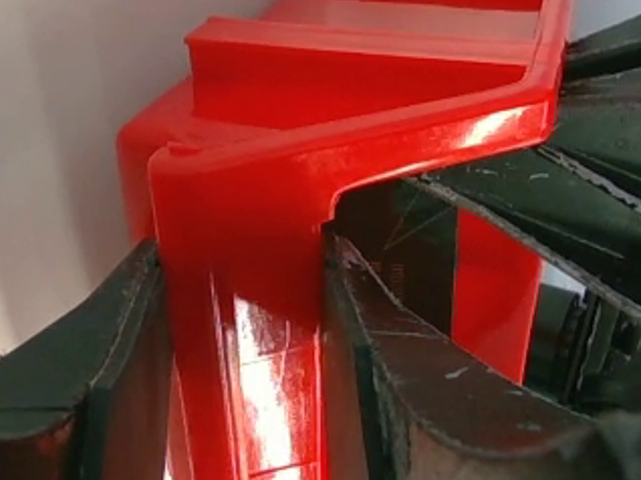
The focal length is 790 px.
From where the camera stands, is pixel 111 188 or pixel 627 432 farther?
pixel 111 188

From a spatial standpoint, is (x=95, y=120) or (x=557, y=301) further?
(x=557, y=301)

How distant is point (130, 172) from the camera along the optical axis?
0.165 m

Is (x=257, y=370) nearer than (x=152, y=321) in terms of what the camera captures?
No

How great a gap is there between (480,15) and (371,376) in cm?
13.8

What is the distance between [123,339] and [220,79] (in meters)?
0.094

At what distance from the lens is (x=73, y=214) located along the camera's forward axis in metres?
0.184

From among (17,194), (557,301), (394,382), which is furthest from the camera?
(557,301)

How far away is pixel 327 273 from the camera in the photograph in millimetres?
125

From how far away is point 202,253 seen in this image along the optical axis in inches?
4.95

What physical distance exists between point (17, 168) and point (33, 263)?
24 mm

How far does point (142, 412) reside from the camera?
71 millimetres

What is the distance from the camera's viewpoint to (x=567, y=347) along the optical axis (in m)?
0.439

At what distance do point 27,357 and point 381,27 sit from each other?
0.453 feet

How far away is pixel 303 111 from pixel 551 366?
319mm

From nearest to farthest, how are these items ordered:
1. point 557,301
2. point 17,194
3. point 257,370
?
point 257,370 < point 17,194 < point 557,301

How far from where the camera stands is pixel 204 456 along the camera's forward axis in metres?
0.152

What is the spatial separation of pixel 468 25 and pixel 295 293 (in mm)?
93

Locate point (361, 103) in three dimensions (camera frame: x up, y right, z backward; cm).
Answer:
(2.9, 0.8, -16.5)

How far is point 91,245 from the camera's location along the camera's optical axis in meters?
0.193

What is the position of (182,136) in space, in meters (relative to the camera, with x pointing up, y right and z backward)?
(0.021, -0.028, -0.156)

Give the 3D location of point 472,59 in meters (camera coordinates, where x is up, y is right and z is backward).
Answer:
(0.035, 0.030, -0.155)

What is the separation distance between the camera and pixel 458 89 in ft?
0.516
